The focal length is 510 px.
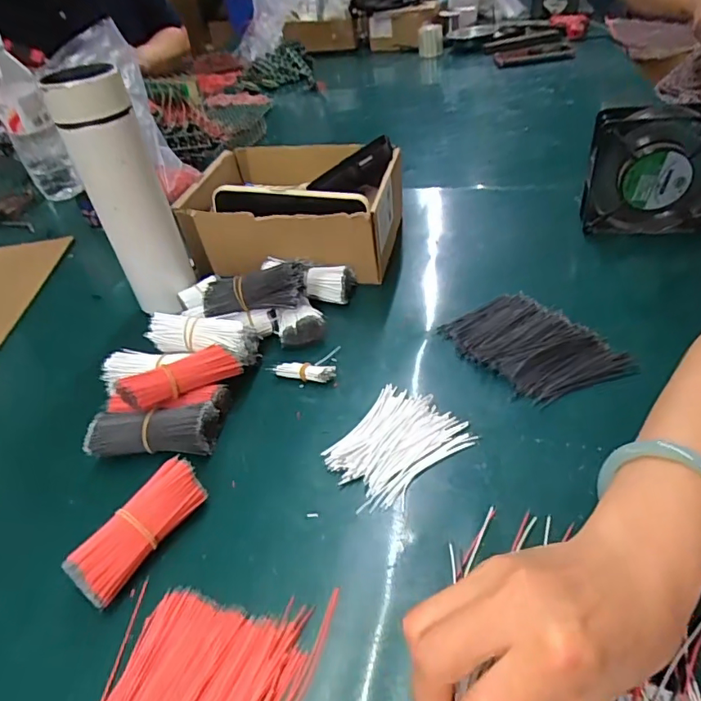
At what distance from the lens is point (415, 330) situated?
1.552ft

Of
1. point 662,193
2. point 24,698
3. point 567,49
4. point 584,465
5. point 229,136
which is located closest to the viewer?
point 24,698

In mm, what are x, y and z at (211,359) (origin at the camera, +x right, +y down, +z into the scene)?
(-109, 7, 400)

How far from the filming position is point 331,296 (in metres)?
0.51

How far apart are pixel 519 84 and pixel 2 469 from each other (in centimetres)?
104.2

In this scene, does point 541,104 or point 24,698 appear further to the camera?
point 541,104

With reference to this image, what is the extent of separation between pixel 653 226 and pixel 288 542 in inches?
19.05

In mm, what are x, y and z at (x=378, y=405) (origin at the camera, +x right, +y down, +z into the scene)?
(22, 43, 404)

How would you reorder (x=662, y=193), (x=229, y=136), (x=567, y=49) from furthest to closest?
(x=567, y=49) > (x=229, y=136) > (x=662, y=193)

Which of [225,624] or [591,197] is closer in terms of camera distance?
[225,624]

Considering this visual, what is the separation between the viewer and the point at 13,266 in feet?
2.02

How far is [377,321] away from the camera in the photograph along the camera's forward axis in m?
0.49

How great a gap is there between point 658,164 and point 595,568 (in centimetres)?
43.4

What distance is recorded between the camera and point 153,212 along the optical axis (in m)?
0.46

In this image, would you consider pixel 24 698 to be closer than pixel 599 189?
Yes

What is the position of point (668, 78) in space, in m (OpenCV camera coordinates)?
(0.722, -0.617, 1.163)

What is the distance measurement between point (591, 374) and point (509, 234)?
23.3 cm

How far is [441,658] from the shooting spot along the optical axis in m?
0.21

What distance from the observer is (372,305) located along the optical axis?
1.691 feet

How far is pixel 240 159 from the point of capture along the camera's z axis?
2.021 feet

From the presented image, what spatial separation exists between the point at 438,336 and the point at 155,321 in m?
0.25

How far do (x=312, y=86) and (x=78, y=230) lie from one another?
0.62 m

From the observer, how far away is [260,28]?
4.371 ft
